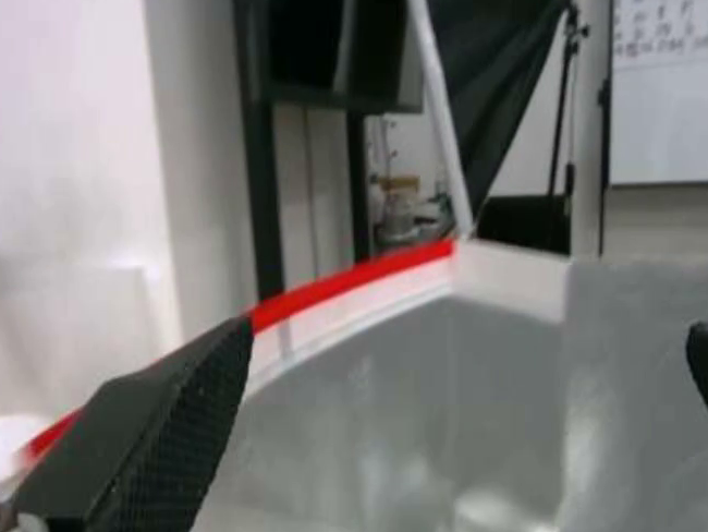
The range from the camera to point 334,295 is 0.300 meters.
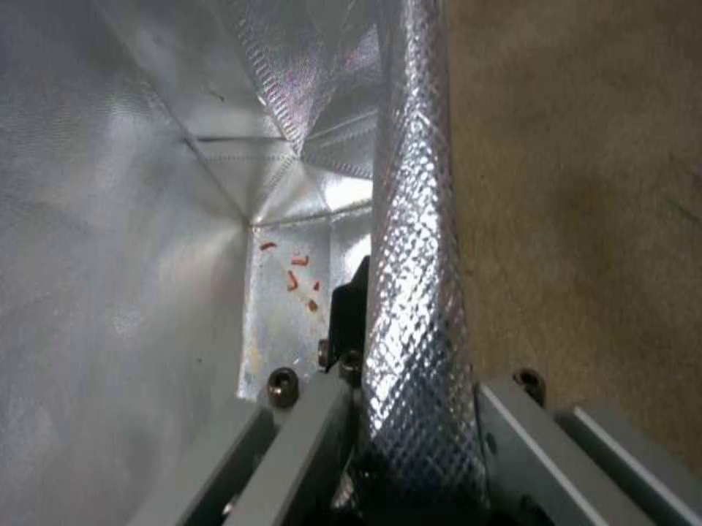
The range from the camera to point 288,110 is 0.247 meters.
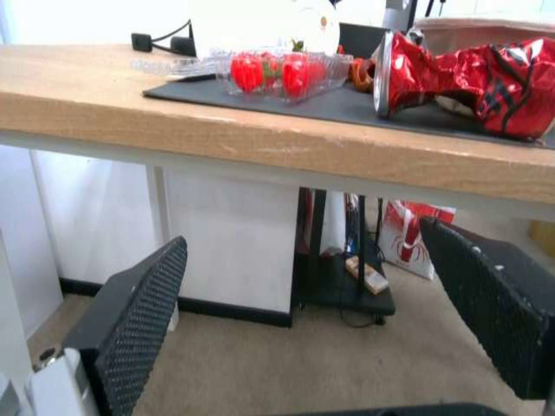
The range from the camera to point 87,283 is 1.084 meters.
